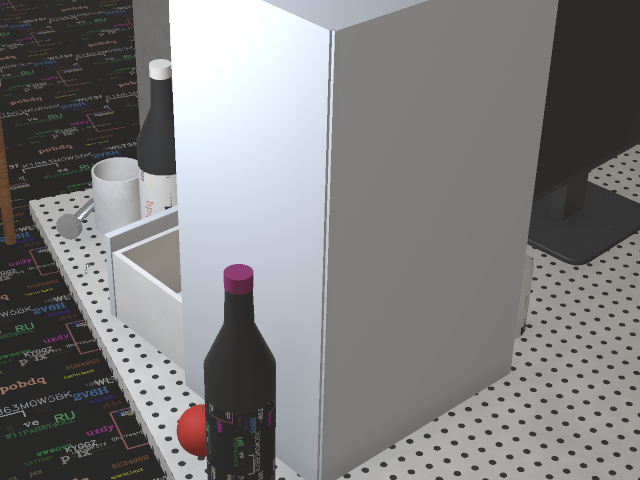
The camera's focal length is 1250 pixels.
Please determine how far apart the bolt at pixel x=73, y=222 and the bottle at pixel x=240, y=389 are. Give it in centimetres.
Answer: 65 cm
Can you measure the mug at pixel x=115, y=193 to the spot at x=427, y=351? Give it in centimetres.
Answer: 60 cm
Depth reading at the bottle at pixel x=240, y=389? Give it in centimetres.
Answer: 129 cm
Tell me how far into the scene the bolt at pixel x=73, y=222 sits, measured from the camera. Give it in centimetres.
Answer: 185 cm
Is the spot at x=427, y=351 at less than 200 cm from the camera? Answer yes or no.
Answer: yes
How far away does the mug at pixel x=115, y=193 sit from the point where this was shot? Give it in centimetres.
Answer: 183 cm
